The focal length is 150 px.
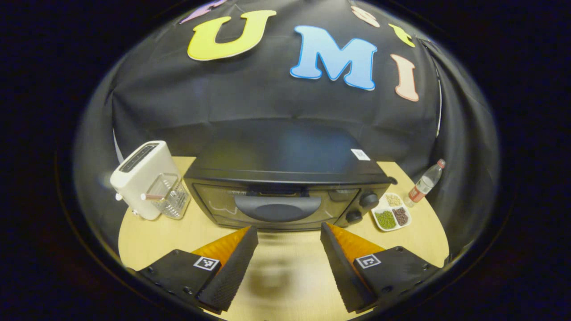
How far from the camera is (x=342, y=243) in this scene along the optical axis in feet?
0.315

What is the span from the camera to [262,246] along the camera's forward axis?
248mm

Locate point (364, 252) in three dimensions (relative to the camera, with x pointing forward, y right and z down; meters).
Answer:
(0.075, 0.058, 0.076)

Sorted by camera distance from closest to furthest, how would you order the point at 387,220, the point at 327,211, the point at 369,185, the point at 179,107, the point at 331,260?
1. the point at 331,260
2. the point at 369,185
3. the point at 327,211
4. the point at 387,220
5. the point at 179,107

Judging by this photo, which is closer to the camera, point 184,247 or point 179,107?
point 184,247

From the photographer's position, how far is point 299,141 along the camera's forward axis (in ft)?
0.887

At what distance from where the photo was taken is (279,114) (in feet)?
1.677

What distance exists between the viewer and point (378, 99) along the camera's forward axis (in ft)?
1.496

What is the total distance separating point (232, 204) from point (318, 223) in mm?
171

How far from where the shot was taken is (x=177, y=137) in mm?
492

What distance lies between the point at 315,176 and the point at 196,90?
0.538 m

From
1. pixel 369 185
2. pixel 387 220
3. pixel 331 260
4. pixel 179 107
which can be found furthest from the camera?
pixel 179 107

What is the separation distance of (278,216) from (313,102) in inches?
19.08

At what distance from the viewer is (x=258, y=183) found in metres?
0.170

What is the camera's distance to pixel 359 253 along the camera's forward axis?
0.074 metres

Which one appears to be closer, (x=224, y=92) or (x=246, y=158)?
(x=246, y=158)

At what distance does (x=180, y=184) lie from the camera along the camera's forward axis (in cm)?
31.2

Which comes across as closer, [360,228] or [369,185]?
[369,185]

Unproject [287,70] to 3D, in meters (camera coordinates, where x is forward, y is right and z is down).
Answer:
(0.407, 0.005, -0.374)

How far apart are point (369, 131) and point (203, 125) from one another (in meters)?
0.722

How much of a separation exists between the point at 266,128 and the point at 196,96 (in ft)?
1.167

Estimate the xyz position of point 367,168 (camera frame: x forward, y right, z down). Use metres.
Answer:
(0.206, 0.132, 0.009)

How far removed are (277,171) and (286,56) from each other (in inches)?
18.88
